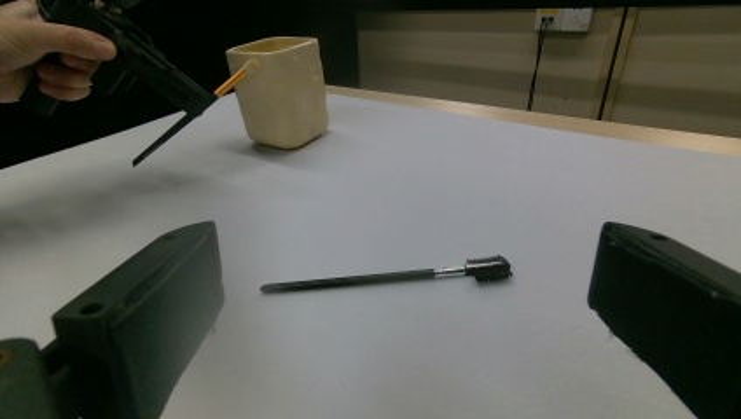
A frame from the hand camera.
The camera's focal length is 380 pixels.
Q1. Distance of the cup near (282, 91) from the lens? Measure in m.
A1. Approximately 0.401 meters

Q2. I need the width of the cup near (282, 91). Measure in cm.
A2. Approximately 10.1 centimeters

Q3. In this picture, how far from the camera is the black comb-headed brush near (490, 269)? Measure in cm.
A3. Approximately 24.1 centimeters

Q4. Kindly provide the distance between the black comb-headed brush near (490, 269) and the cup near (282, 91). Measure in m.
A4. Approximately 0.284 meters

